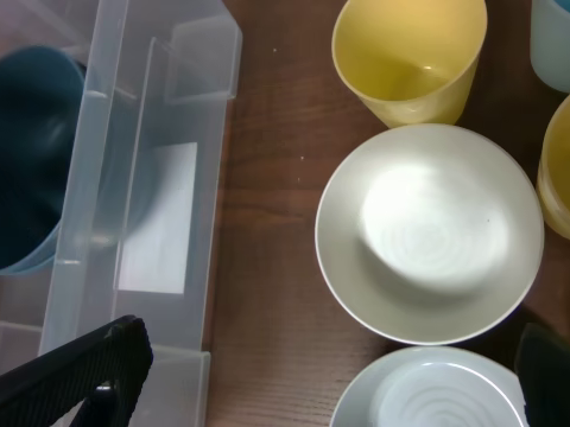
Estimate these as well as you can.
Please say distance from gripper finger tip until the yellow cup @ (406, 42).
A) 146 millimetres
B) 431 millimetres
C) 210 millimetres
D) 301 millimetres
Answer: C
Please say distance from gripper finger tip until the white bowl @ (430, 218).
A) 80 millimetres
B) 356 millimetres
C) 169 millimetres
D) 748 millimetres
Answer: C
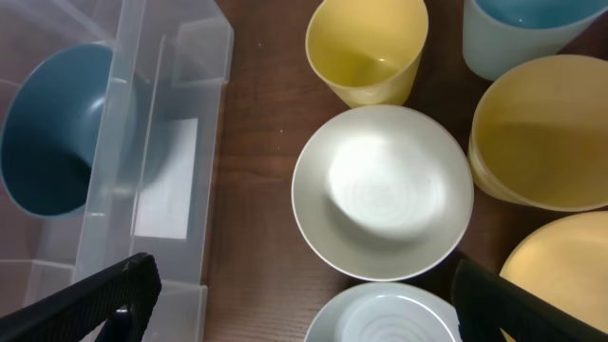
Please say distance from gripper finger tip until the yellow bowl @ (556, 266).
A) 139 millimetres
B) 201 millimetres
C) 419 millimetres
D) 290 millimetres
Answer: B
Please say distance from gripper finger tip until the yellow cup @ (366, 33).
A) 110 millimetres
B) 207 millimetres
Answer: B
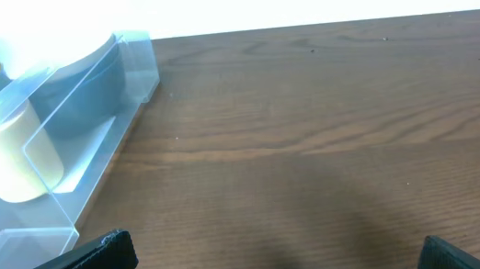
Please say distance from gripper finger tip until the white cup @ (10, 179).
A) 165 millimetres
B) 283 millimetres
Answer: B
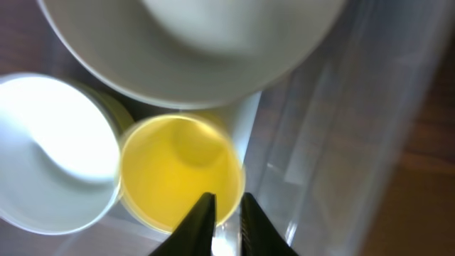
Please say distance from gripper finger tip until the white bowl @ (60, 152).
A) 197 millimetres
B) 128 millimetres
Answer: A
